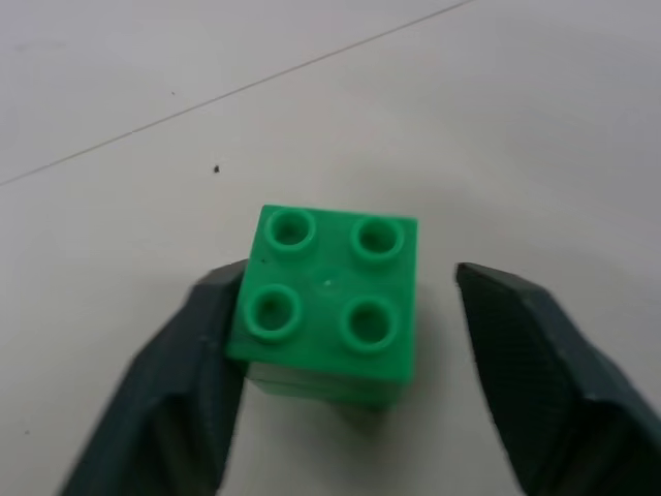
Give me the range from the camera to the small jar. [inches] no small jar in view
Point to a green cube, then give the depth in inches. (x=327, y=300), 3.0 in
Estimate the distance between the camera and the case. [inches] no case visible
